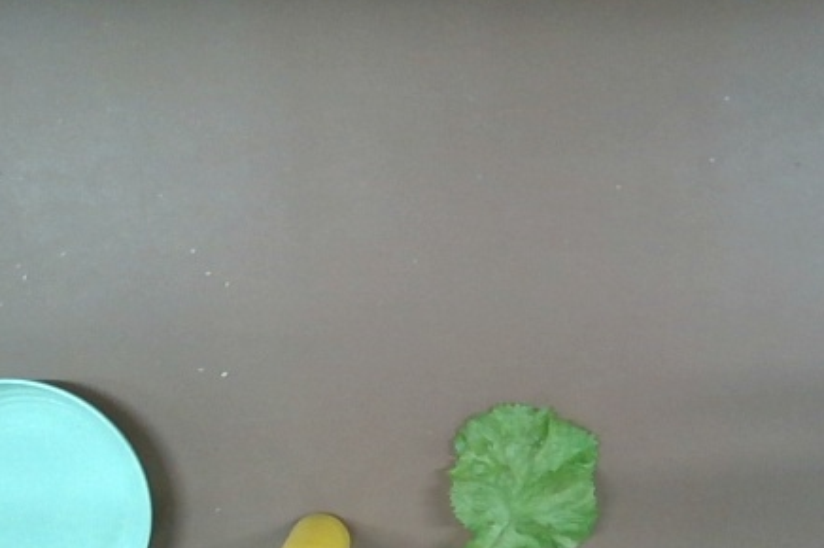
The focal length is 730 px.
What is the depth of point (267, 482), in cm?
56.7
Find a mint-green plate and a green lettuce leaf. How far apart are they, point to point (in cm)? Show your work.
Mint-green plate: pixel (16, 507), depth ≈ 56.2 cm
Green lettuce leaf: pixel (524, 497), depth ≈ 55.6 cm
Offset across the image ≈ 39.4 cm
Depth offset = 56.2 - 55.6 = 0.6 cm
Straight-line distance = √(offset across the image² + depth offset²) = √(39.4² + 0.6²) = 39.4 cm
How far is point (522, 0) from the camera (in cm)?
53.1
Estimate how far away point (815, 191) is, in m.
0.549
